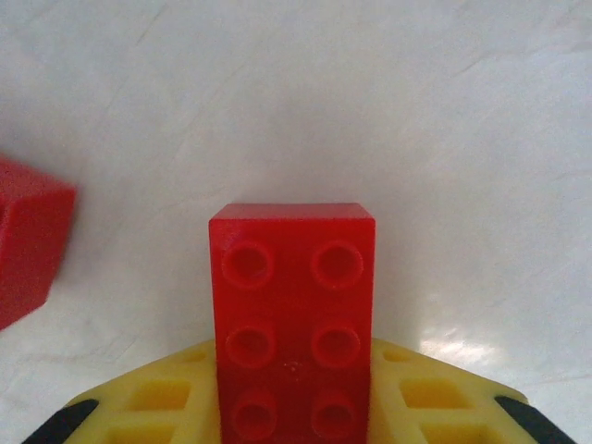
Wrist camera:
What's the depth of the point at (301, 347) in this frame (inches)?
2.8 inches
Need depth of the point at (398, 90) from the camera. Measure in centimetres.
8.0 centimetres
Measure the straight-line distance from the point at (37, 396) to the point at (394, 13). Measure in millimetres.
135 millimetres
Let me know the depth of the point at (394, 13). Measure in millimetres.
77 millimetres
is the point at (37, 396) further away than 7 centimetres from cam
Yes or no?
yes
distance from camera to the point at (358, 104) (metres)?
0.081 metres
